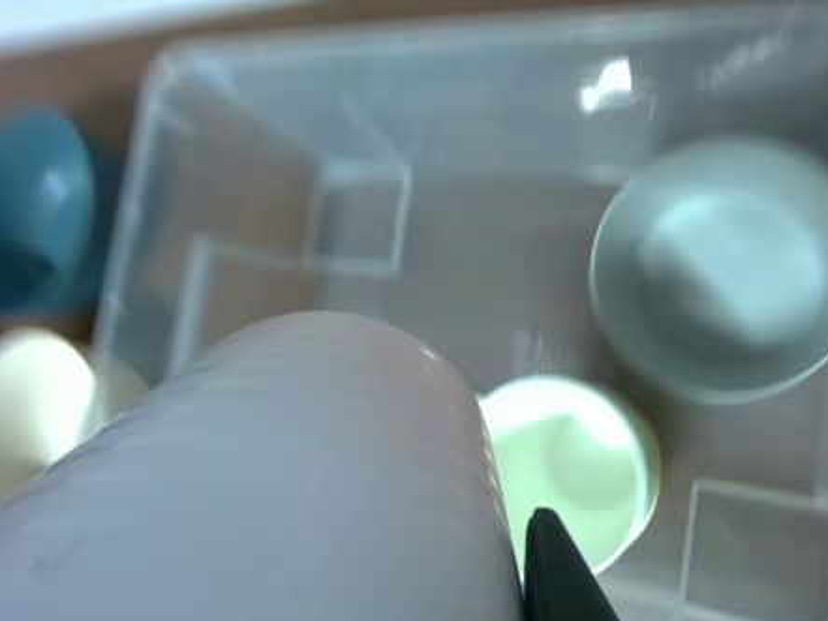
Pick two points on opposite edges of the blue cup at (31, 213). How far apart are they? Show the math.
True size ≈ 15.8 cm
Edges: (14, 312), (51, 109)
Size in the image = √((51 − 14)² + (312 − 109)²) = 206 px
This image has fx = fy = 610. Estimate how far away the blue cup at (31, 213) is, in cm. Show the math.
Distance = focal length × true size ÷ size in the image = 610 × 15.8 ÷ 206 = 46.8 cm
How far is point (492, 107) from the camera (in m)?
0.305
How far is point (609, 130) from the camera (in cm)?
31.9
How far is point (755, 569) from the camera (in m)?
0.317
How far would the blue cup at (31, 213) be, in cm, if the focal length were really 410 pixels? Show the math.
Distance = focal length × true size ÷ size in the image = 410 × 15.8 ÷ 206 = 31.4 cm
